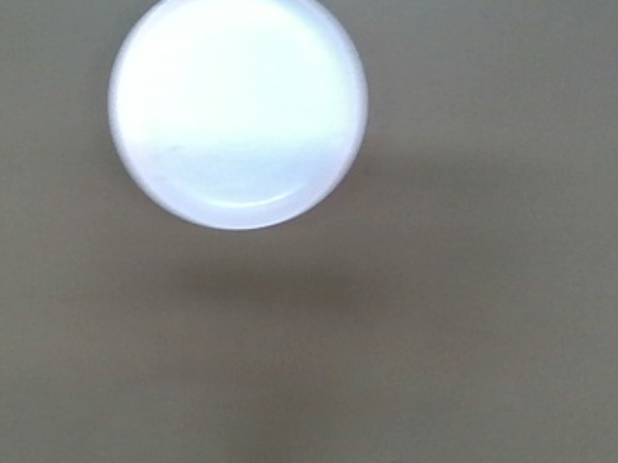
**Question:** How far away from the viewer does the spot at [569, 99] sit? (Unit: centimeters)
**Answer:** 52.8 cm

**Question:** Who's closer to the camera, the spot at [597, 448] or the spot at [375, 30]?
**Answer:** The spot at [375, 30]

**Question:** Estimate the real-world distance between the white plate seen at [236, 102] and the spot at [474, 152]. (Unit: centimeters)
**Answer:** 18.5 cm

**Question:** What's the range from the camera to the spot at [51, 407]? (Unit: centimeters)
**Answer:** 58.5 cm

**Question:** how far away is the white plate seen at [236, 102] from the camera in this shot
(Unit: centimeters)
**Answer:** 51.3 cm

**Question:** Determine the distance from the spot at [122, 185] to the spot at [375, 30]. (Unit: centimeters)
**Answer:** 22.7 cm

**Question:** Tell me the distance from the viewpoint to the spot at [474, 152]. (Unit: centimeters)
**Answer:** 53.6 cm

